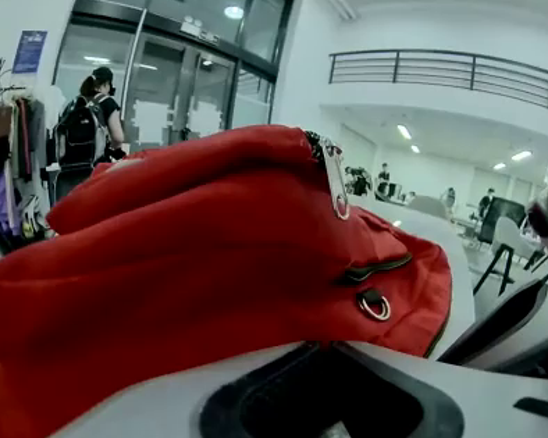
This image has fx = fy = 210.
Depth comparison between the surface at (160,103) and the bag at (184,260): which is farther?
surface at (160,103)
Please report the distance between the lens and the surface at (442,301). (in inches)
5.8
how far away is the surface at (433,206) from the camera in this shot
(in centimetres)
125.7
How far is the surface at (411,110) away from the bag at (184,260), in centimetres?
464.4
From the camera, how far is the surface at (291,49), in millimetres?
3485
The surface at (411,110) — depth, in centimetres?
329.2
